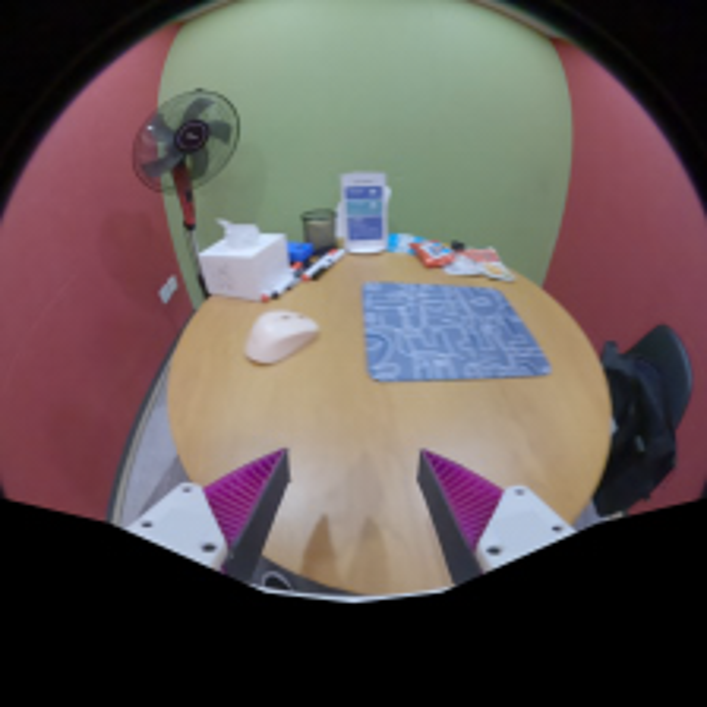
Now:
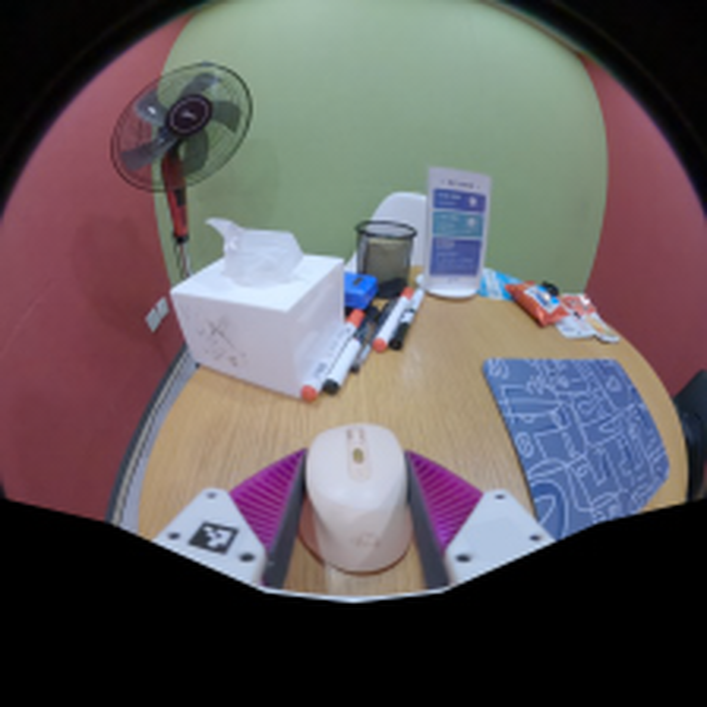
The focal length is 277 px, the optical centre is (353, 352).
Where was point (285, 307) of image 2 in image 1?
[251, 256]
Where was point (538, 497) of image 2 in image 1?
[368, 338]
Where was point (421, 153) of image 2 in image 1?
[381, 147]
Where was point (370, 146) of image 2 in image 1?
[339, 145]
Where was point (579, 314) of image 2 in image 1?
[476, 261]
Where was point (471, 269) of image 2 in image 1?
[377, 235]
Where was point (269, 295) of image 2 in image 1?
[245, 252]
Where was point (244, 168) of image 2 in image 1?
[238, 168]
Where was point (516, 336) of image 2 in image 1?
[400, 272]
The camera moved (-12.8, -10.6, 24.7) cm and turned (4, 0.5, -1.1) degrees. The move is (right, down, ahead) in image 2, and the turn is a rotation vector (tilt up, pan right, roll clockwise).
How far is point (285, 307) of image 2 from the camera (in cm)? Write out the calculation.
Match in image 1: (251, 256)
Lens distortion: too large to triangulate
Depth by eye ~ 19.3 cm
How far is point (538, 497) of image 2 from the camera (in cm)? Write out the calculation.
Match in image 1: (368, 338)
Lens distortion: too large to triangulate
Depth by eye ~ 15.9 cm
